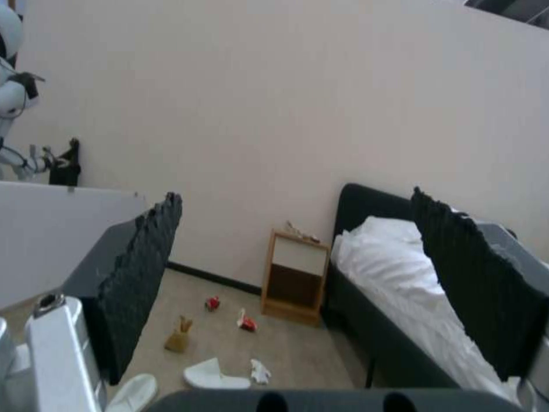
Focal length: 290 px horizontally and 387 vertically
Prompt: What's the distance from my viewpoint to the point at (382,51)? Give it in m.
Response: 2.30 m

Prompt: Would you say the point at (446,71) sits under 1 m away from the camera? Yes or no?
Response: no

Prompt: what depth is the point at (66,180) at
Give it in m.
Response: 2.18 m

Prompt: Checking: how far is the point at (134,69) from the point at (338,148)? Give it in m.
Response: 1.74 m

